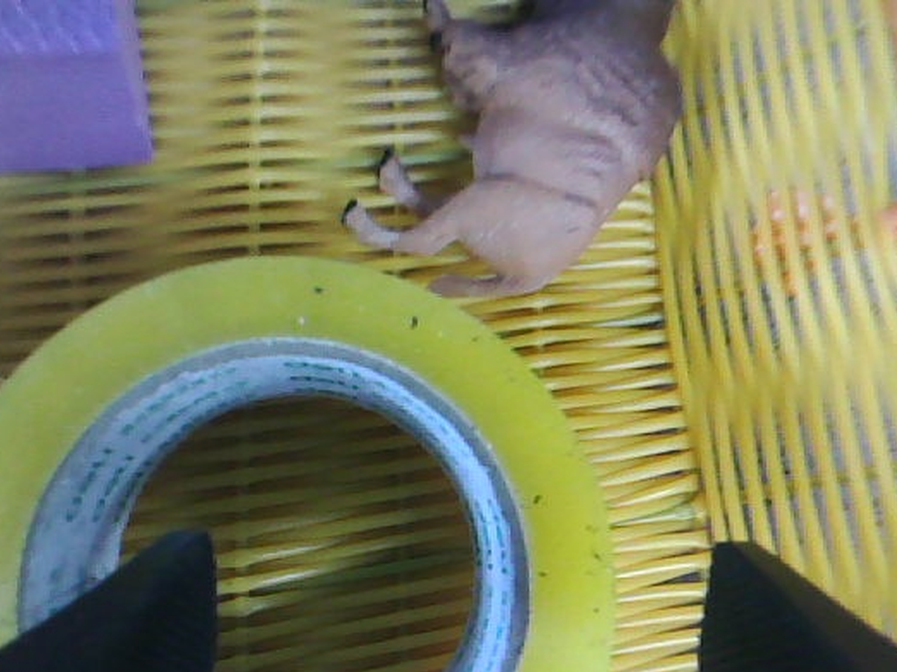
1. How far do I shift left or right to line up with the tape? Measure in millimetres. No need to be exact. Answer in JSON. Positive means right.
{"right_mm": -46}
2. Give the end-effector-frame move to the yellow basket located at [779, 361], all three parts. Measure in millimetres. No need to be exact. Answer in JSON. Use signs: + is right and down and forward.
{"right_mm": 66, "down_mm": -11, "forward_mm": 81}
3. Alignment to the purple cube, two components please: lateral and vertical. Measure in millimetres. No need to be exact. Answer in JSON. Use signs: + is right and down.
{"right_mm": -77, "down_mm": -70}
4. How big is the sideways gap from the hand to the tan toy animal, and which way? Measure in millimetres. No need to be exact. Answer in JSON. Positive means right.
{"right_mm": 14}
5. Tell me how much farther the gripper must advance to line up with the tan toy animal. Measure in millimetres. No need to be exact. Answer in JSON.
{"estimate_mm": 95}
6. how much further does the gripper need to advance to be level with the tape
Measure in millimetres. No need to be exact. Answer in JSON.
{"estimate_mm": 65}
